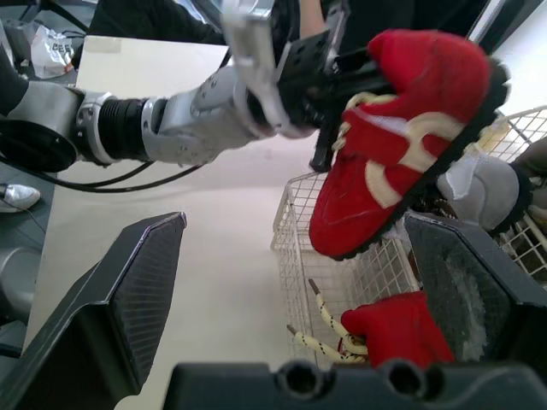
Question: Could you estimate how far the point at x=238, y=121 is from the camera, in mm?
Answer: 252 millimetres.

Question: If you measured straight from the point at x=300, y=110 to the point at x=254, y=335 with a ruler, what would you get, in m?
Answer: 0.217 metres.

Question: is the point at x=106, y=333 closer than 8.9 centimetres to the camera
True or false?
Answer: True.

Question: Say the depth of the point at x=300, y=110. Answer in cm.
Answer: 21.5 centimetres.

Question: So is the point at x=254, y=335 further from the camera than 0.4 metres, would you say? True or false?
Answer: False.

